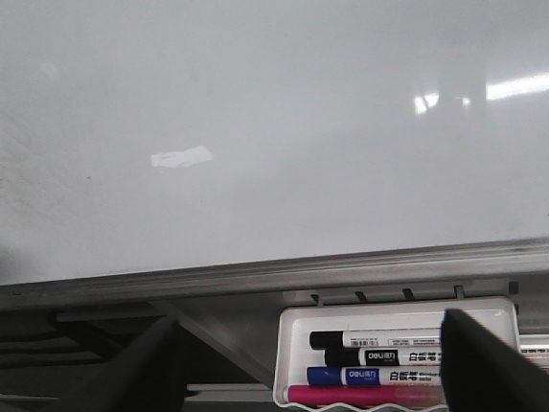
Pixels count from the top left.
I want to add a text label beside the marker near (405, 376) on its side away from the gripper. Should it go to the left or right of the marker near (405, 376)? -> right
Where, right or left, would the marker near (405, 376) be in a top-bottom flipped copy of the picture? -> right
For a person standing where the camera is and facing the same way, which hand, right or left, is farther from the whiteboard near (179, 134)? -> right
